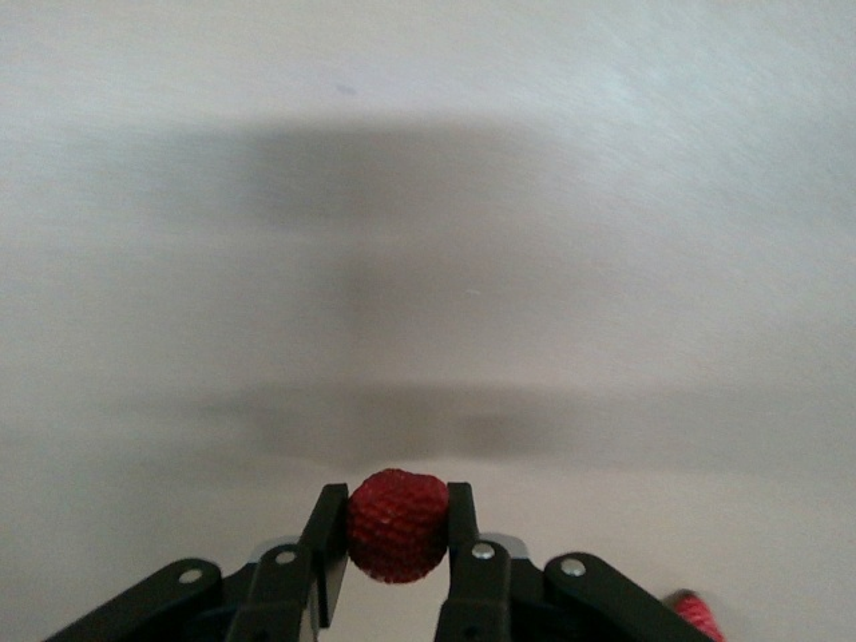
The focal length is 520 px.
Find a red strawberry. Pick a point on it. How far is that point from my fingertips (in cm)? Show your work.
Where the fingertips would meet: at (397, 511), depth ≈ 16.4 cm
Red strawberry: at (399, 507), depth ≈ 13.9 cm
Ahead = object depth - fingertip depth = 13.9 - 16.4 = -2.5 cm
Right of the fingertips ≈ 0.2 cm
Down from the fingertips ≈ -1.0 cm
Straight-line distance = sqrt(ahead^2 + right^2 + down^2) = sqrt((-2.5)^2 + 0.2^2 + (-1.0)^2) = 2.7 cm
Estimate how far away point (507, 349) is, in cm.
18.7
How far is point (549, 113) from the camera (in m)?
0.16
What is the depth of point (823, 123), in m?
0.15
